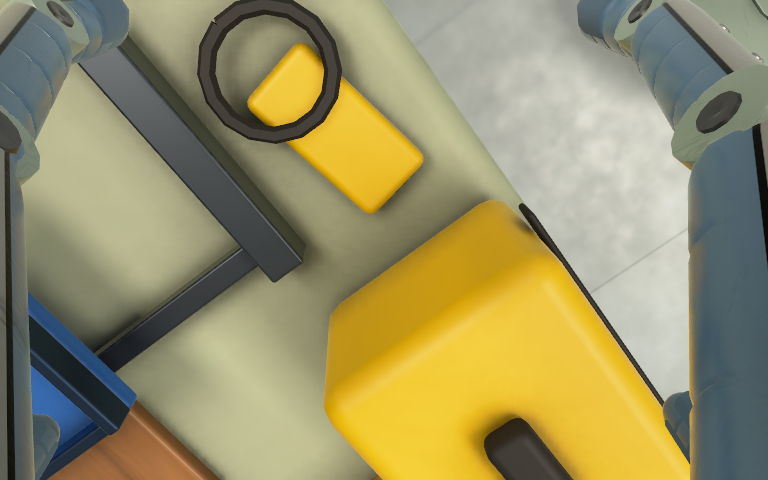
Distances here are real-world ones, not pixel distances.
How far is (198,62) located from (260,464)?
0.283 metres

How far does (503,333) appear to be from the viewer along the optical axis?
286 mm

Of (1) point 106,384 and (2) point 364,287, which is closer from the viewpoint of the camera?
(1) point 106,384

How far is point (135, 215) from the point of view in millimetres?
381

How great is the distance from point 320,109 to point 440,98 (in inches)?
3.04

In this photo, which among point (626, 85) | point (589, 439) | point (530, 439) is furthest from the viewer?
point (626, 85)

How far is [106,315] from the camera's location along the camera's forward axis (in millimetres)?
401

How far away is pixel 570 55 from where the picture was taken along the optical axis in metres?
1.085

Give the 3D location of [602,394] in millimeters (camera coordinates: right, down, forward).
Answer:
(107, 75, 300)

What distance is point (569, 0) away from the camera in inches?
41.53

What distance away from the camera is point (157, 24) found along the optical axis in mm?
346

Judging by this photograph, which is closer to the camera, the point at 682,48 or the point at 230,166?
the point at 682,48

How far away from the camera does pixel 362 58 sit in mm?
358

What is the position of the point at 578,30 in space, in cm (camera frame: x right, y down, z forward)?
(34.0, -36.6, 107.2)

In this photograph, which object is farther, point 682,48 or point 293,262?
point 293,262

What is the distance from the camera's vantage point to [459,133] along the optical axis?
37.8cm

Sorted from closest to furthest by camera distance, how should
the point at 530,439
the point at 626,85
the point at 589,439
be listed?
the point at 530,439 < the point at 589,439 < the point at 626,85

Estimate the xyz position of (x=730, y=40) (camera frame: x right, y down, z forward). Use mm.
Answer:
(47, -27, 84)

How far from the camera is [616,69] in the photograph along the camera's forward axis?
1097mm

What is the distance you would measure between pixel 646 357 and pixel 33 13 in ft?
4.502

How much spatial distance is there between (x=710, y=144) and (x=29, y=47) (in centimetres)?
9.2

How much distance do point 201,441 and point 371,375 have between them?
20.3cm
